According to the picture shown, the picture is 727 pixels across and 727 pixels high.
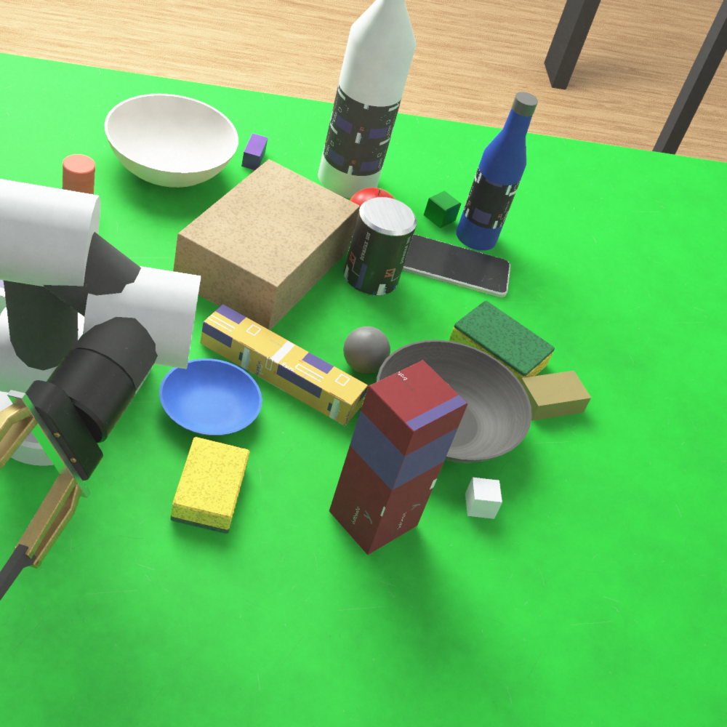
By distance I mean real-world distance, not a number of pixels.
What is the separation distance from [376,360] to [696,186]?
0.77 metres

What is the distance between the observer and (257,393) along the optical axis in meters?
1.27

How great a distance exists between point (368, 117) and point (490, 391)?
418mm

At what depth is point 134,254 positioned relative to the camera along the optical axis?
1424mm

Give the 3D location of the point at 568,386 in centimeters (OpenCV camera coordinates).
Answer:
(25.2, 2.8, 138.5)

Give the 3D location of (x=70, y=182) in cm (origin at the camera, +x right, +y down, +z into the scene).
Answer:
(-37.0, -22.9, 142.6)

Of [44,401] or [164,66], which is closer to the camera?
[44,401]

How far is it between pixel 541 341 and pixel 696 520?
289 mm

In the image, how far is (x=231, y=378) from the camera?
4.248 ft

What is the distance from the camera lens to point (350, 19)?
332.6 centimetres

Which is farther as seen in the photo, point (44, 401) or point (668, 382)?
point (668, 382)

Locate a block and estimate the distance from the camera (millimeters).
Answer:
(254,151), 1588 millimeters

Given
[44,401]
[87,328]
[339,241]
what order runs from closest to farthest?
[44,401]
[87,328]
[339,241]

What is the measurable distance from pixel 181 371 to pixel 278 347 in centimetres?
11.6

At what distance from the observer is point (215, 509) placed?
1143 millimetres

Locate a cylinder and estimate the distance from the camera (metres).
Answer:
(78, 174), 1.416 metres

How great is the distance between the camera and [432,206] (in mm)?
1588

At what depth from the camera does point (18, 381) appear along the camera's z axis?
1.09 metres

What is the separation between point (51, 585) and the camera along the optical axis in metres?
1.08
